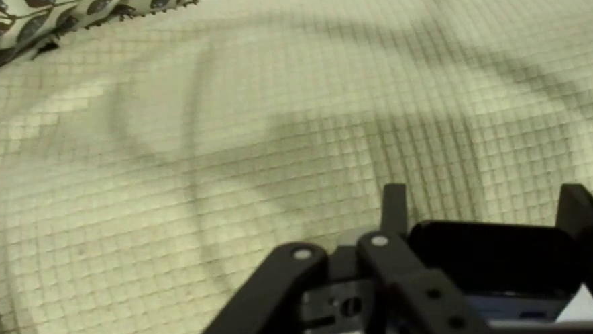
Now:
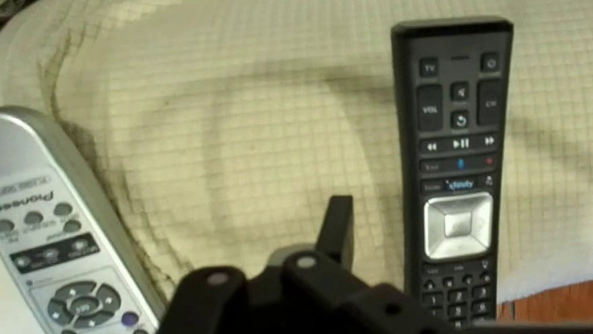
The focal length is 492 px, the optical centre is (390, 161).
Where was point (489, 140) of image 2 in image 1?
hidden
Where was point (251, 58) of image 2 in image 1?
[174, 181]
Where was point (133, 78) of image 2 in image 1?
[36, 224]
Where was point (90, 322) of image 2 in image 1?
out of view
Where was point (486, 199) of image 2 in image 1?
hidden
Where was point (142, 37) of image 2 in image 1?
[42, 164]
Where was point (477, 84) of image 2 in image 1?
hidden
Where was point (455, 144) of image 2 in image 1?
hidden
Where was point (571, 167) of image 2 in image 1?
hidden
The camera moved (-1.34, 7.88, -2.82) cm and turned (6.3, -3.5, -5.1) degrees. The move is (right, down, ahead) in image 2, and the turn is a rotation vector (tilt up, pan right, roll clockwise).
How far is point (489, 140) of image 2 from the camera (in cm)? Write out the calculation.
Same point in image 1: hidden, so can't triangulate
Depth ≈ 22.0 cm
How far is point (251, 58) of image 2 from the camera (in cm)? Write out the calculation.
Same point in image 1: (174, 181)
Lens distortion: small
With the camera's turn undone = (174, 181) rotated by (-6.3, 3.5, 5.1) degrees = (204, 217)
Shift in y = 217 − 58 = 159 px
Pixels from centre = 217 − 161 = 56 px
Depth = (focal length × move down − pixels from centre × move ahead) ÷ shift = (492 × 7.88 − 56 × (-2.82)) ÷ 159 = (3876.96 − (-157.92)) ÷ 159 = 4034.88 ÷ 159 = 25.4 cm
